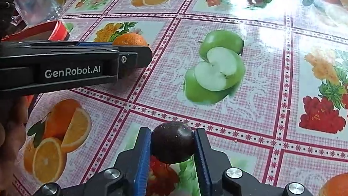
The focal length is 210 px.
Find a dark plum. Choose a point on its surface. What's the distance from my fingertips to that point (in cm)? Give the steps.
Where the fingertips would meet: at (171, 137), depth: about 12.9 cm
Dark plum: at (173, 146), depth: about 11.2 cm
Forward = object depth - fingertip depth = 11.2 - 12.9 = -1.7 cm
Right of the fingertips: about 0.1 cm
Down from the fingertips: about 0.0 cm
Distance = sqrt(forward^2 + right^2 + down^2) = sqrt((-1.7)^2 + 0.1^2 + 0.0^2) = 1.7 cm
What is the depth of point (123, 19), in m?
0.266
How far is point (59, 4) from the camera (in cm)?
34.5
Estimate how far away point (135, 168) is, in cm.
8.1
